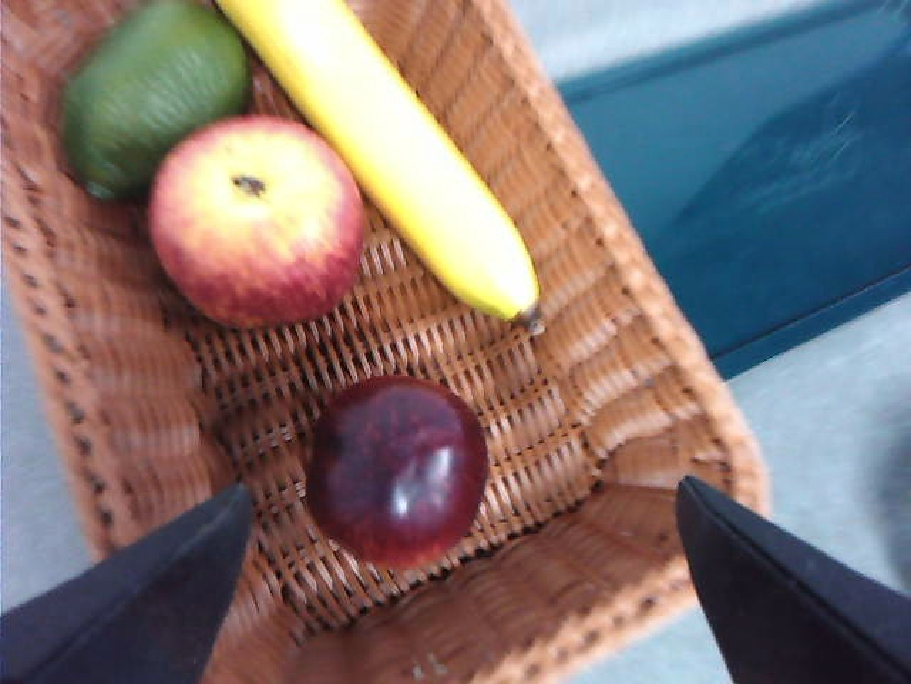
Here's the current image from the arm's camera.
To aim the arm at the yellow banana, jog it 5.6 centimetres left and 8.9 centimetres up.
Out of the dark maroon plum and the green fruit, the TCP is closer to the dark maroon plum.
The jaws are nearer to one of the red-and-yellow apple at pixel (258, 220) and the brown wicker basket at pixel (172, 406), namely the red-and-yellow apple.
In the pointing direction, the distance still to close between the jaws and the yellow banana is 15.5 centimetres.
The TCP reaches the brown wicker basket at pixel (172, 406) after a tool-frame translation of 10.3 centimetres left, 2.8 centimetres down and 9.8 centimetres forward.
